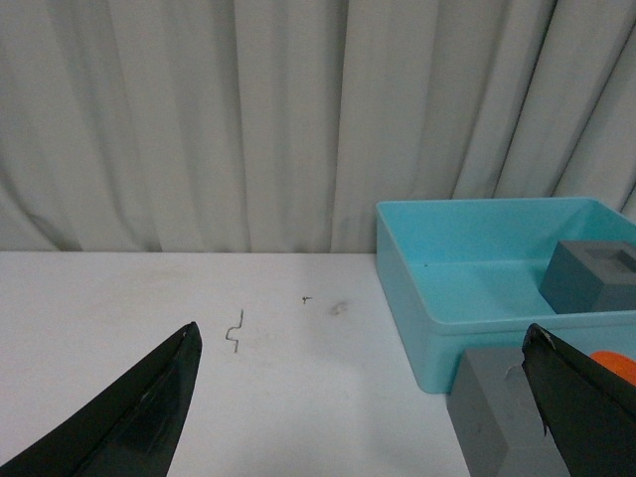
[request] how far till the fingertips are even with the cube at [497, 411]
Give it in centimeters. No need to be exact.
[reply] 11
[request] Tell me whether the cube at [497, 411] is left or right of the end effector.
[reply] right
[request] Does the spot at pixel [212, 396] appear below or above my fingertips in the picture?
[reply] below
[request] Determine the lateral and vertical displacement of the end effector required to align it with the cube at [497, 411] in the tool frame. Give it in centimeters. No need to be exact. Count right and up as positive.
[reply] (12, -18)
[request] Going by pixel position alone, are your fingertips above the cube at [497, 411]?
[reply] yes
